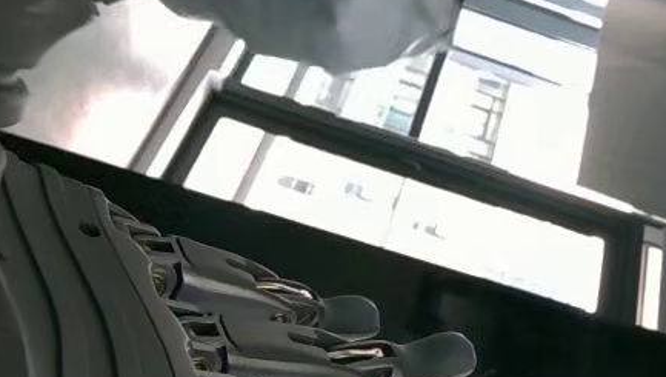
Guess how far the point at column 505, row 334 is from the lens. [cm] Looks like 48.8 centimeters.
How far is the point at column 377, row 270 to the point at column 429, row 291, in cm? Estimated: 4.3 centimeters.
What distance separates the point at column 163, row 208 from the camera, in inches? I'd estimate 19.8 inches.
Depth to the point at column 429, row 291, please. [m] Somewhere near 0.497 meters.
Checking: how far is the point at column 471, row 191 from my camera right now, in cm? I'd estimate 274.4 centimeters.
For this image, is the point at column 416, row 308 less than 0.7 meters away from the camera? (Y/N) Y.
